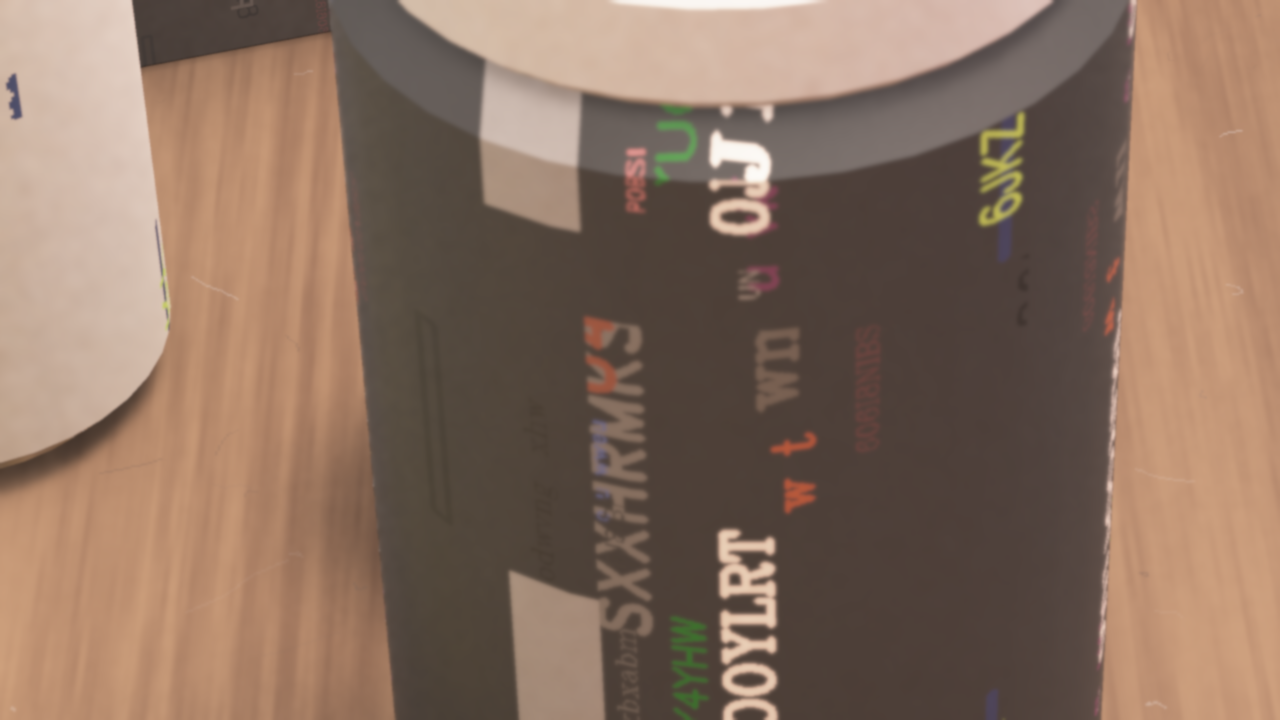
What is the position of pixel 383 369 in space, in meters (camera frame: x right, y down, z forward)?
(-0.028, 0.001, 0.462)

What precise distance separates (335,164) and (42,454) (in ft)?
0.252

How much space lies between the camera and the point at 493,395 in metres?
0.444

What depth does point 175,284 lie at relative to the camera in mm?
624

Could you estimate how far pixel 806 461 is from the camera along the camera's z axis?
0.439m

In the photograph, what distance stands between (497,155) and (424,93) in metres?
0.011

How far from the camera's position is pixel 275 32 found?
2.200 ft

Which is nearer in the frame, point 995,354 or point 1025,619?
point 995,354

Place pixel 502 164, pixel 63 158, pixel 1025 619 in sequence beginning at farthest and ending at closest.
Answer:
1. pixel 63 158
2. pixel 1025 619
3. pixel 502 164

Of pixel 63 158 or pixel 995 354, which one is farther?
pixel 63 158

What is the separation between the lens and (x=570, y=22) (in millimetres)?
412

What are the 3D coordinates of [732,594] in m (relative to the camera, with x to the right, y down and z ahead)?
(0.010, 0.025, 0.449)

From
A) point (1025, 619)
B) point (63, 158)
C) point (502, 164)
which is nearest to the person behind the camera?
point (502, 164)

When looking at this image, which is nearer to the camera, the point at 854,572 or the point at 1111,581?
the point at 854,572

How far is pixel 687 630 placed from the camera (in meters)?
0.453

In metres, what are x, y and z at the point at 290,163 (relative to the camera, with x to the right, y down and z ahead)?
(-0.053, -0.030, 0.647)

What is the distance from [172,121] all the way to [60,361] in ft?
0.281

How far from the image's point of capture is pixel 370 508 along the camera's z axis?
1.914ft

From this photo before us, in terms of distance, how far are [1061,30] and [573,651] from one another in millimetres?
87

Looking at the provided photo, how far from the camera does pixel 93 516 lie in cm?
58.4

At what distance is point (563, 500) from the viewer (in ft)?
1.466

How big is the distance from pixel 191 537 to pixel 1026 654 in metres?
0.150

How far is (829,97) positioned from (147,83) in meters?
0.267
